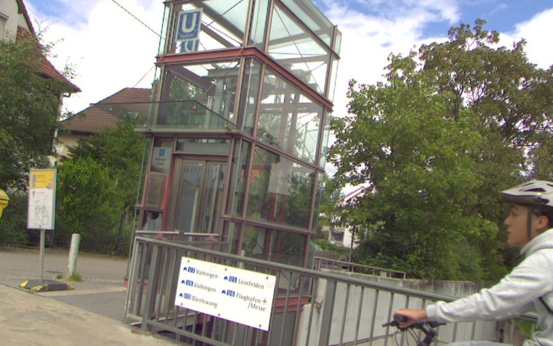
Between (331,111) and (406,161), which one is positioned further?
(406,161)

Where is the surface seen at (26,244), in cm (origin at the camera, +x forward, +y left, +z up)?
(1358, 697, -190)

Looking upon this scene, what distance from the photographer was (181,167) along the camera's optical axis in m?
7.93

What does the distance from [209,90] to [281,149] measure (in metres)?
1.50

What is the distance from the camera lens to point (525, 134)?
3213 centimetres

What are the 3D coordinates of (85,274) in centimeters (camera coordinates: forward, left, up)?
(995, 391, -199)

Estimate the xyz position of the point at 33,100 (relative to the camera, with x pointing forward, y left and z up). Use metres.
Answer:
(15.06, 7.37, 2.11)

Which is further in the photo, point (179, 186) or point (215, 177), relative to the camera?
point (215, 177)

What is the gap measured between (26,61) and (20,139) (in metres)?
2.06

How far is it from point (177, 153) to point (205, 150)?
605 millimetres

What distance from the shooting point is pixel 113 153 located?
28569 millimetres

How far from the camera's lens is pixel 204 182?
7.69 meters

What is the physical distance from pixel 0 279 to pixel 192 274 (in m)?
4.19

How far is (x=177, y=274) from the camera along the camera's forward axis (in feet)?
17.2

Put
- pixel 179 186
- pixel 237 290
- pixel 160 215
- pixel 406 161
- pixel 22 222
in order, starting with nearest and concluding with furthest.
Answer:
pixel 237 290
pixel 179 186
pixel 160 215
pixel 22 222
pixel 406 161

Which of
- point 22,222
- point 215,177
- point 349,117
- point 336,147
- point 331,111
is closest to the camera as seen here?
point 215,177

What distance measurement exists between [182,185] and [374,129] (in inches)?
472

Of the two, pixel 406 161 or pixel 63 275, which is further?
pixel 406 161

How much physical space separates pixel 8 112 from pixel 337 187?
11.5 meters

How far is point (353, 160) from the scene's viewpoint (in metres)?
19.9

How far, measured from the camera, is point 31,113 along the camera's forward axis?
13902 millimetres

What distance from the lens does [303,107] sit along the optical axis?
1014 centimetres

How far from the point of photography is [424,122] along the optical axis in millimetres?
16698
